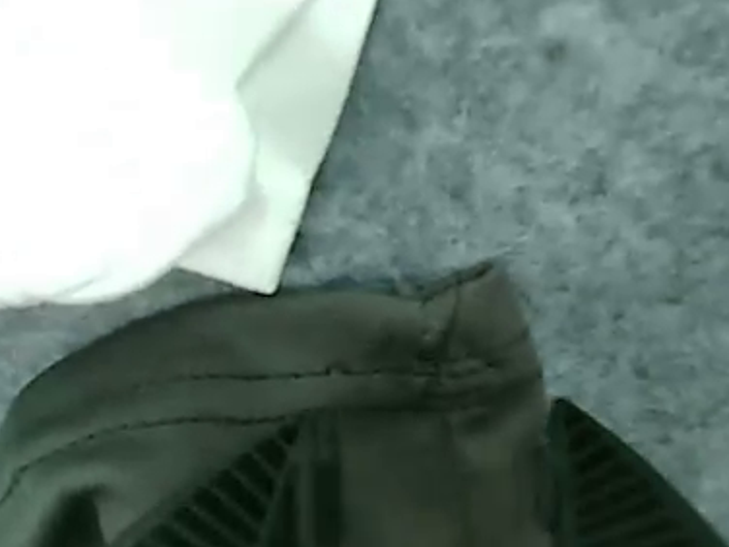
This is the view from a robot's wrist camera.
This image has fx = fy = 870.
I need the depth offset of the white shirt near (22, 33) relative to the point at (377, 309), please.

approximately -35 mm

